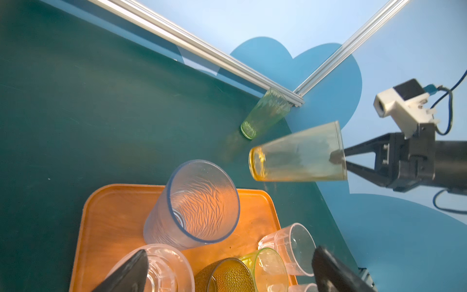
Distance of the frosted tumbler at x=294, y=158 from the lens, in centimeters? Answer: 26.0 cm from the camera.
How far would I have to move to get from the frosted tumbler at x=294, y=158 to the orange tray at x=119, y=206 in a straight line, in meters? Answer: About 0.269 m.
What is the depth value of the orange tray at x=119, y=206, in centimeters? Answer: Estimated at 23.3 cm.
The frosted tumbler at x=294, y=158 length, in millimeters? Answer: It comes to about 149 mm.
